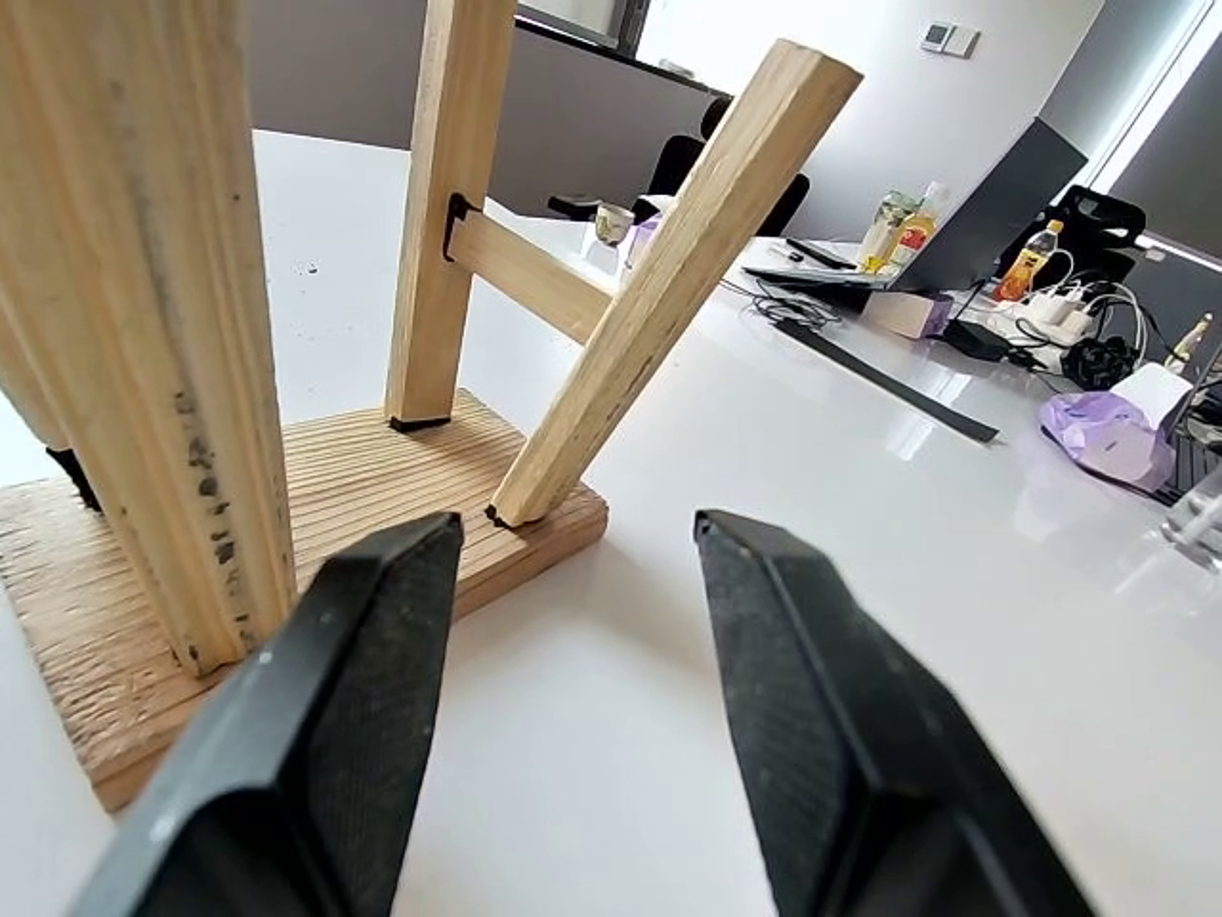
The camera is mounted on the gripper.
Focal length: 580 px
What is the longest dimension of the pale wooden leg at (799, 90) in centimetres? A rough figure will do.
Answer: Approximately 18 centimeters.
Can you tell how far the pale wooden leg at (799, 90) is from the camera in centimetres? A rough figure will do.
Answer: The camera is 15 centimeters from the pale wooden leg at (799, 90).
The pale wooden leg at (799, 90) — how wide is it in reality in centimetres? A rough figure will do.
Answer: That'd be about 2 centimeters.
